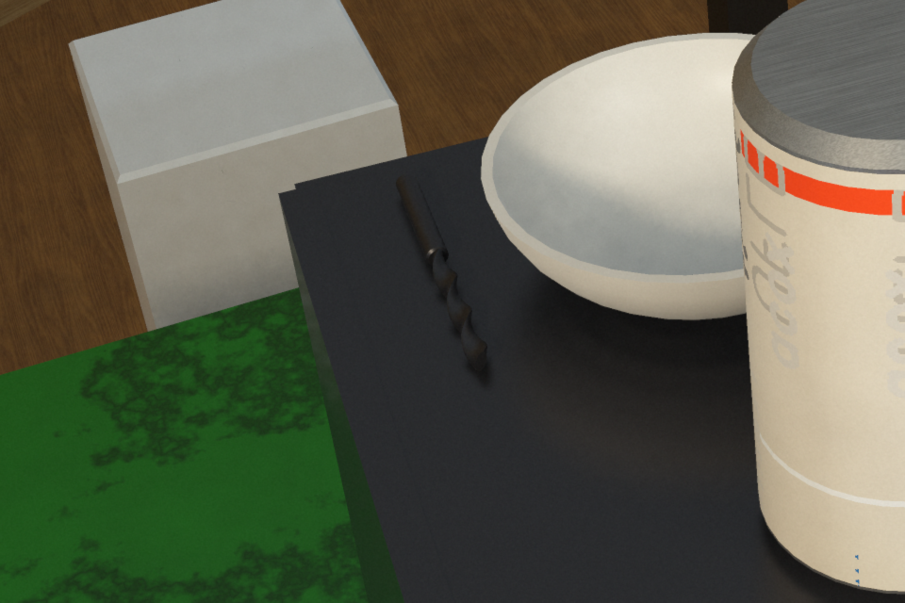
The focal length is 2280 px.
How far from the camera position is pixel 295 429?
1.052 metres

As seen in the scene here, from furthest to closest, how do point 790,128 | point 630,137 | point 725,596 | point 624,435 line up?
point 630,137, point 624,435, point 725,596, point 790,128

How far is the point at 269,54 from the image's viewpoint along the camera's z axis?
1.654 meters

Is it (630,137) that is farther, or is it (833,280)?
(630,137)

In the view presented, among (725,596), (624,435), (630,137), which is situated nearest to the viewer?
(725,596)

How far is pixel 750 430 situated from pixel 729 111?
0.117 m

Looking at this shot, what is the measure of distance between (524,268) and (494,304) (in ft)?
0.054

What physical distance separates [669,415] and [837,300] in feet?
0.371

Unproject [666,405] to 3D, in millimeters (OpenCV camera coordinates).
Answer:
(53, 26, 562)

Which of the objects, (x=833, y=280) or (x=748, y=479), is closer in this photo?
(x=833, y=280)

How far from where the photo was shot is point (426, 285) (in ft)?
2.010

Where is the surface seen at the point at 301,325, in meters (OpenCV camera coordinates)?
(-0.074, 0.012, 1.112)

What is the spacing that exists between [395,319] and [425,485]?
6.6 cm

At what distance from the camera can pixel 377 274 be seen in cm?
61.9

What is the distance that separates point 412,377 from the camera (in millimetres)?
584

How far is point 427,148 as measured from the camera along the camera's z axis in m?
2.733

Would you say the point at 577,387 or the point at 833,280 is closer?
the point at 833,280

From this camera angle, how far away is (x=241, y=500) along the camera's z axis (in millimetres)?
1019

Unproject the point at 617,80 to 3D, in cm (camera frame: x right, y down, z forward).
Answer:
(4.6, -6.1, 63.2)

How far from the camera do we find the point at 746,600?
50.8cm

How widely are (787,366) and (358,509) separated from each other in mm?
203

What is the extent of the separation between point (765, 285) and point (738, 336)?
11.3 centimetres

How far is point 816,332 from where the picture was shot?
18.14 inches
